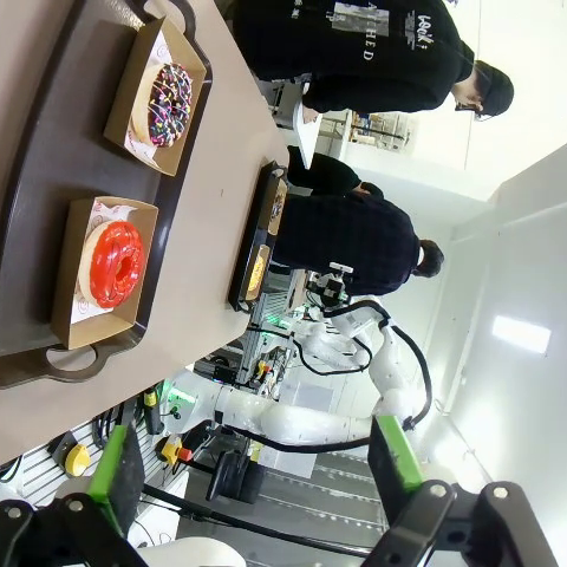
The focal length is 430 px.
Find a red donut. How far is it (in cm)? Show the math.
Pixel: (112, 260)
Edges: (97, 305), (125, 220)
Size in pixels = √((125 − 97)² + (305 − 220)²) = 89 px
Actual size ≈ 8.9 cm
Depth = focal length × actual size ÷ size in pixels = 430 × 8.9 ÷ 89 = 43.0 cm
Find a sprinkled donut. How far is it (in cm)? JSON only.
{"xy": [162, 109], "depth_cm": 40.4}
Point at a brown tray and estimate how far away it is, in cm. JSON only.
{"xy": [65, 164], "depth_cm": 34.2}
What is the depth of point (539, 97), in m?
2.93
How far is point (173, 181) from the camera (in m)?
0.53
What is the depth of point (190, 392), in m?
1.20
